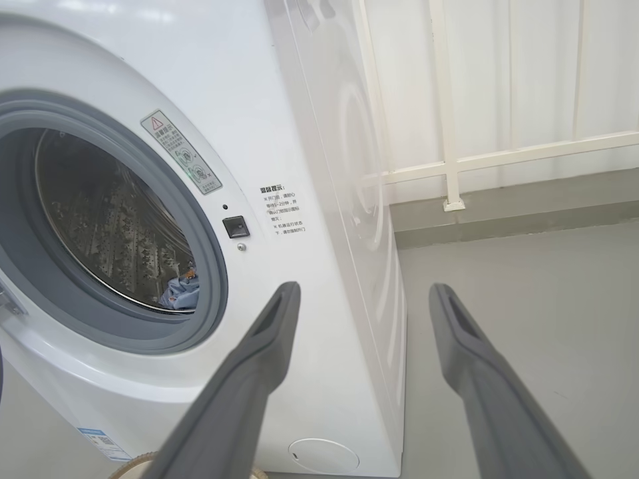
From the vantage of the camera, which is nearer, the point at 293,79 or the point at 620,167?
the point at 293,79

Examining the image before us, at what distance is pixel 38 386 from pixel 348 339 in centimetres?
53.3

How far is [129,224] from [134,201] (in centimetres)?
4.8

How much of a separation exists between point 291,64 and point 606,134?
42.44 inches

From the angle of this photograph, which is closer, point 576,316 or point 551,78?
point 576,316

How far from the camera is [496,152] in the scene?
98.6 cm

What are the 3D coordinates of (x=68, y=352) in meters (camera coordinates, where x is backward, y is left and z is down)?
(-0.500, 0.365, 0.166)

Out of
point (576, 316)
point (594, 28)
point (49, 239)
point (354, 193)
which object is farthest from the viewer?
point (594, 28)

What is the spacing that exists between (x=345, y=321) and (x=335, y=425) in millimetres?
181

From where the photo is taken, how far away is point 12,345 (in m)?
0.496

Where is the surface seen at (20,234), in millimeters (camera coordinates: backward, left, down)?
(-440, 382, -6)

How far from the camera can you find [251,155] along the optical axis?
0.868 ft

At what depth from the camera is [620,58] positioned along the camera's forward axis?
2.567 feet

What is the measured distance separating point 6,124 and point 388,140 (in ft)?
2.944

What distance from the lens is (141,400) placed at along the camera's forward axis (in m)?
0.491

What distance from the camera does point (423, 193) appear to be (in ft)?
3.669

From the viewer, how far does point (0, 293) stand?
457 mm

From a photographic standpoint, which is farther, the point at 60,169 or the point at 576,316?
the point at 576,316

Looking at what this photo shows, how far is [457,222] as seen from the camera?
0.982 metres

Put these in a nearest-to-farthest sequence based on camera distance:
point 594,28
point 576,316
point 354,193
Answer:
point 354,193 → point 576,316 → point 594,28

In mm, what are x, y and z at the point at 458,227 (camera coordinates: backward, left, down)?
(-982, -433, -35)

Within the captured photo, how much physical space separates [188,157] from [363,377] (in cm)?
28.7

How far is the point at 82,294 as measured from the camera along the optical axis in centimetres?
49.0
